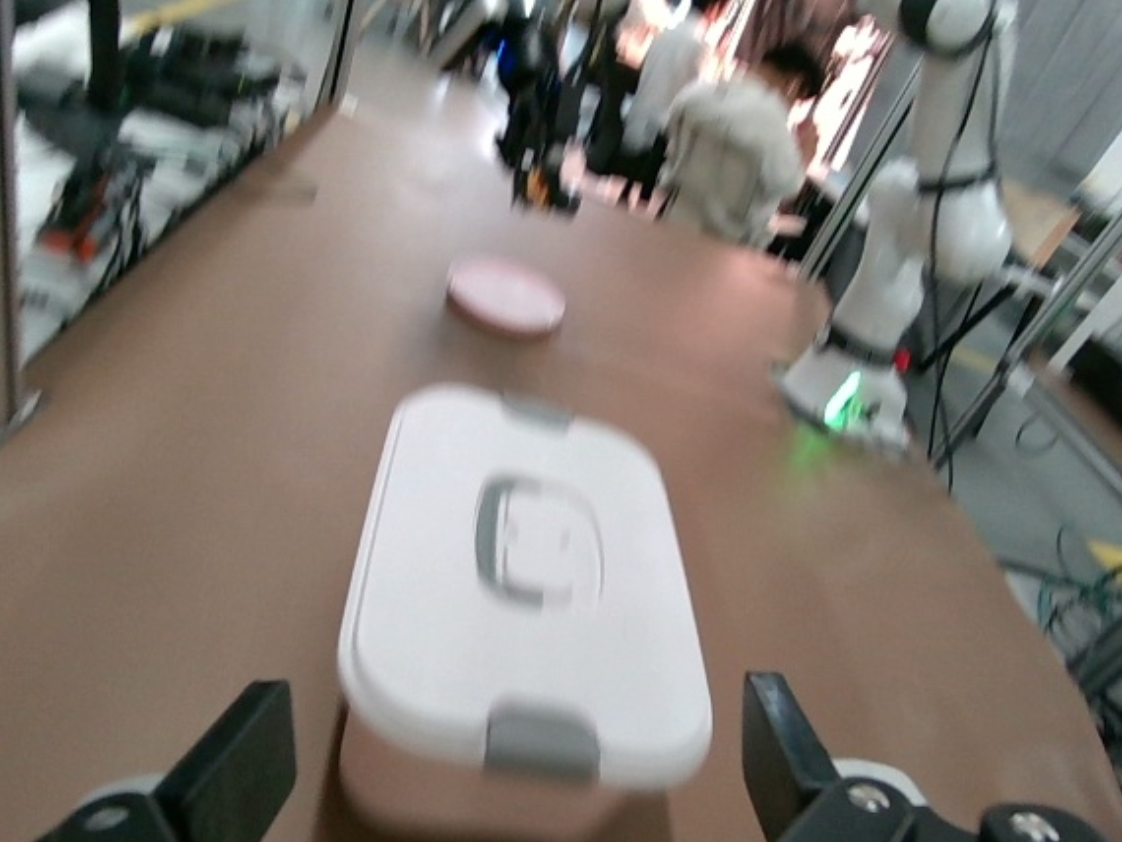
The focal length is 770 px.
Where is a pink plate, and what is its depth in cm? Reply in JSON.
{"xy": [506, 292], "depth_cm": 114.6}
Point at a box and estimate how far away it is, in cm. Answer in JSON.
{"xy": [526, 591], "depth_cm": 50.9}
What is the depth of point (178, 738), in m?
0.501
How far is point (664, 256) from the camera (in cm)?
163.5
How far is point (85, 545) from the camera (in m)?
0.590
